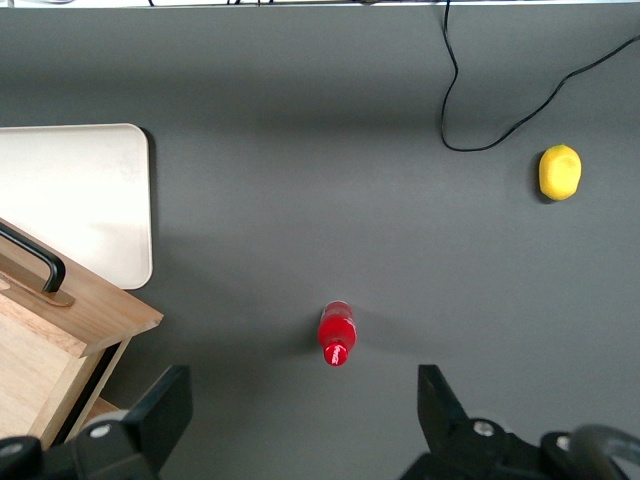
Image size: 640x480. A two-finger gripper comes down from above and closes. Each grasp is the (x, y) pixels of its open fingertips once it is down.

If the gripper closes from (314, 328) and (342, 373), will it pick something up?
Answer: Yes

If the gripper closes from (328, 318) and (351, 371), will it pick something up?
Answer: Yes

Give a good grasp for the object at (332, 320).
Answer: [[307, 357], [364, 334]]

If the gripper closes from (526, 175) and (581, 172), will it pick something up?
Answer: Yes

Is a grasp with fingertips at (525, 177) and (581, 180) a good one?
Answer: Yes

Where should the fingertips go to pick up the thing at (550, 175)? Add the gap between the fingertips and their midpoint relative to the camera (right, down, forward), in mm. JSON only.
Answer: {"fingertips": [[550, 144], [560, 202]], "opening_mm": 90, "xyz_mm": [357, -103, 592]}

